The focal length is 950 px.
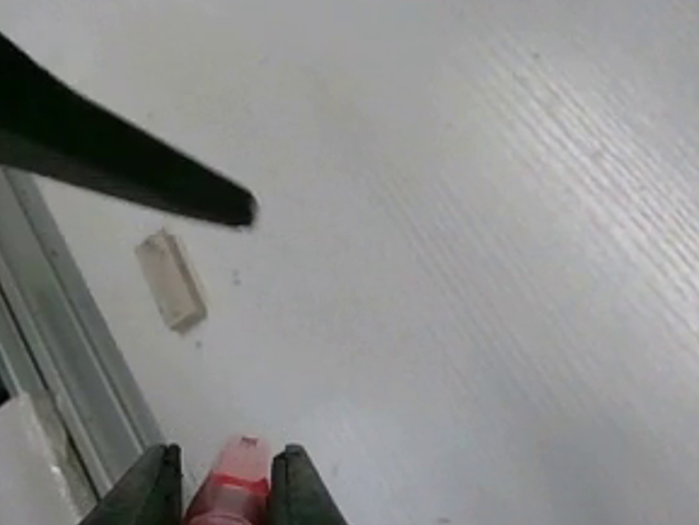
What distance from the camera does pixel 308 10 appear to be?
0.501 meters

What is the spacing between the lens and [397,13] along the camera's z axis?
0.475m

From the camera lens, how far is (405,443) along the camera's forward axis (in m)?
0.427

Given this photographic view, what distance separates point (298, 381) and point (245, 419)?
0.118ft

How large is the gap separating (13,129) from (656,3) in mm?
340

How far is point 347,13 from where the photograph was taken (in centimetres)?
48.9

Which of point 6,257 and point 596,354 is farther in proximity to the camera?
point 6,257

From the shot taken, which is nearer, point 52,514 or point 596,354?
point 596,354

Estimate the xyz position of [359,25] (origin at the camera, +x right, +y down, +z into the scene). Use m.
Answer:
(0.003, -0.116, 0.484)

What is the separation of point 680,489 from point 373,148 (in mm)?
207

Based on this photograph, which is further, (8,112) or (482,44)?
(482,44)

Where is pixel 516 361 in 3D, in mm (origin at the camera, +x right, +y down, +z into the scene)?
(70, 43, 411)

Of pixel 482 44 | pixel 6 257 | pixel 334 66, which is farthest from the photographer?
pixel 6 257

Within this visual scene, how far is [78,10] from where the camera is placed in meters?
0.585

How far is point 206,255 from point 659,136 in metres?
0.228

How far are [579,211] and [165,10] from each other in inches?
10.77

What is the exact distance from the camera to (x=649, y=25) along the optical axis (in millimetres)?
415

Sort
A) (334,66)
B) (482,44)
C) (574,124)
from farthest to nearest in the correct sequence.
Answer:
1. (334,66)
2. (482,44)
3. (574,124)

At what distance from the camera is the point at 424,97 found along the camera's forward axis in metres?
0.458

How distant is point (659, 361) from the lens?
384 mm

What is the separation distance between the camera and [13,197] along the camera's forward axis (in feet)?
1.918

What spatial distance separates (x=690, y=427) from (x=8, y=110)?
1.020 feet

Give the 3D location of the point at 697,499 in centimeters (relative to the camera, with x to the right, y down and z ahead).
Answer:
(13.2, 9.1, 36.7)
